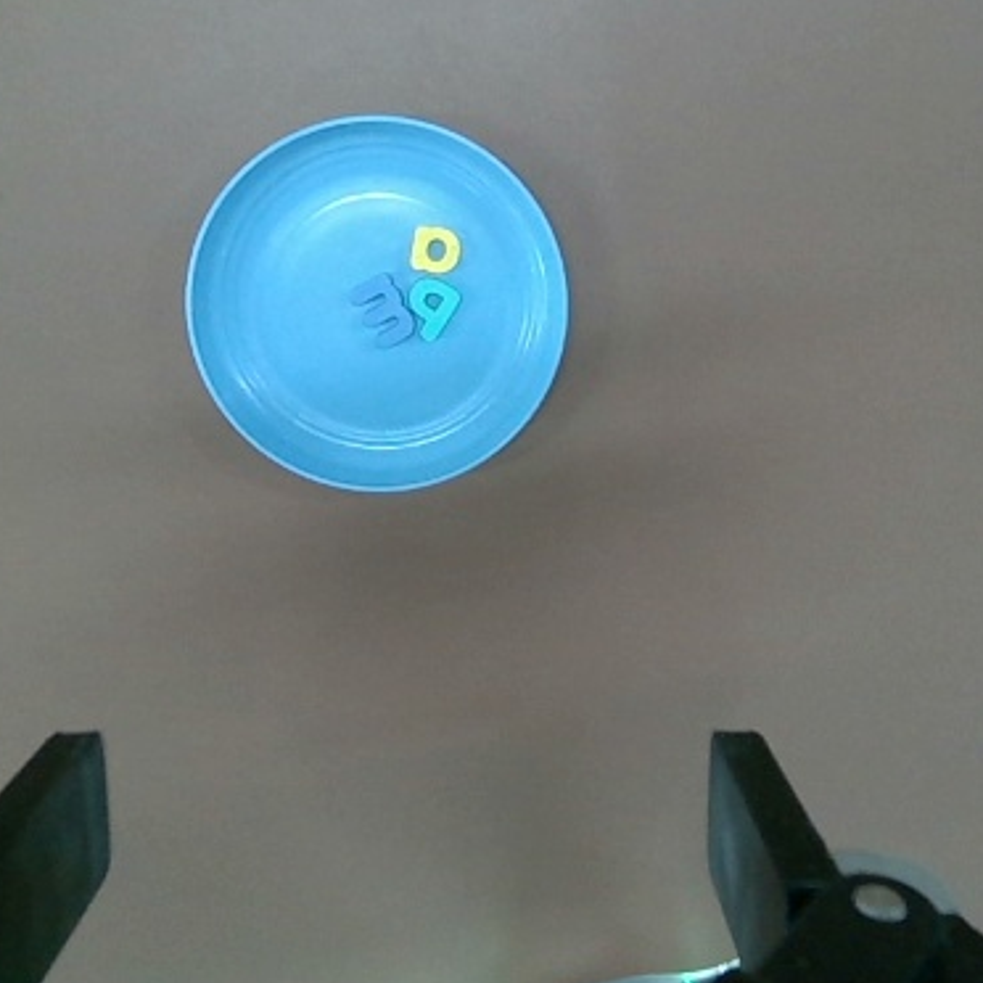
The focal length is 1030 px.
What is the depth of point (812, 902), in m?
0.110
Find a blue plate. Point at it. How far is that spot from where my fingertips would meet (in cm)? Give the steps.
Where the fingertips would meet: at (411, 755), depth ~ 16.4 cm
Blue plate: at (376, 278), depth ~ 54.2 cm
Ahead = object depth - fingertip depth = 54.2 - 16.4 = 37.8 cm
Right of the fingertips ~ -4.2 cm
Down from the fingertips ~ -11.0 cm
Total distance = sqrt(ahead**2 + right**2 + down**2) = sqrt(37.8**2 + (-4.2)**2 + (-11.0)**2) = 39.6 cm
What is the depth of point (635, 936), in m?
0.639
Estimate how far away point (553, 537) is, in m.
0.584
